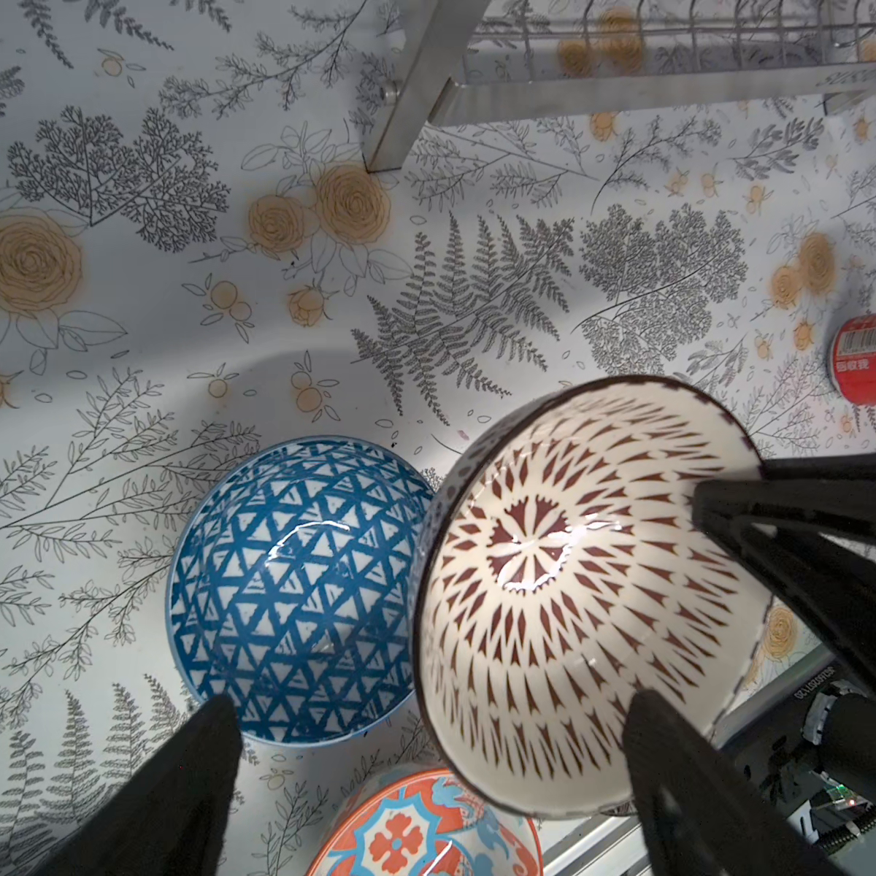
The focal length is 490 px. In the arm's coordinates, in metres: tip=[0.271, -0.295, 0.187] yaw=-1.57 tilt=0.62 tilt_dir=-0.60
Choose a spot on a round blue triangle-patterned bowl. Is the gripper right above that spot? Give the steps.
Round blue triangle-patterned bowl: at (296, 552)
Going straight down, the gripper lands at: (306, 553)
Error right in the picture ≈ -0.005 m
Error up in the picture ≈ 0.001 m
Picture right, in the arm's axes = (cos(yaw), sin(yaw)) = (cos(-1.57), sin(-1.57)) = (0.001, -1.000)
Picture up, in the arm's axes = (-sin(yaw), cos(yaw)) = (1.000, 0.001)
Move = error right × picture right + error up × picture up = -0.005 × (0.001, -1.000) + 0.001 × (1.000, 0.001) = (0.001, 0.005) m
New position = tip + move = (0.271, -0.295) + (0.001, 0.005) = (0.272, -0.290) m
Length of the move = √(0.001² + 0.005²) = 0.005 m
Lined up (within 0.02 m)? 0.005 < 0.02, so yes
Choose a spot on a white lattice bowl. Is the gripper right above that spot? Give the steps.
White lattice bowl: at (577, 600)
Going straight down, the gripper lands at: (306, 553)
Error right in the picture ≈ 0.078 m
Error up in the picture ≈ -0.002 m
Picture right, in the arm's axes = (cos(yaw), sin(yaw)) = (cos(-1.57), sin(-1.57)) = (0.001, -1.000)
Picture up, in the arm's axes = (-sin(yaw), cos(yaw)) = (1.000, 0.001)
Move = error right × picture right + error up × picture up = 0.078 × (0.001, -1.000) + (-0.002) × (1.000, 0.001) = (-0.002, -0.078) m
New position = tip + move = (0.271, -0.295) + (-0.002, -0.078) = (0.269, -0.373) m
Length of the move = √((-0.002)² + (-0.078)²) = 0.078 m
Lined up (within 0.02 m)? 0.078 ≥ 0.02, so no
